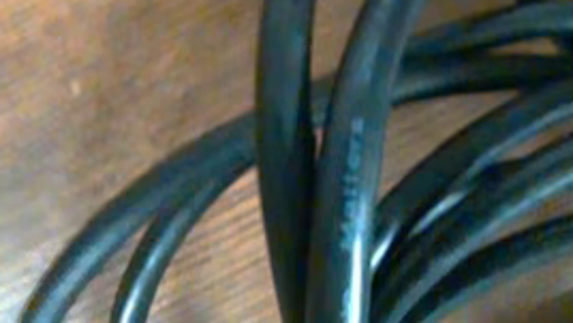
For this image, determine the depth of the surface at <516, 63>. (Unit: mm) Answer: 108
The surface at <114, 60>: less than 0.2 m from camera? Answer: yes
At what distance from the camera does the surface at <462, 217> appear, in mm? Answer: 101
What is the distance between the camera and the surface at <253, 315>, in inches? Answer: 5.5
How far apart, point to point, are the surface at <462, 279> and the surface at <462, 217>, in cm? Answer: 1.3
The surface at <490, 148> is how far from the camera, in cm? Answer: 10.3
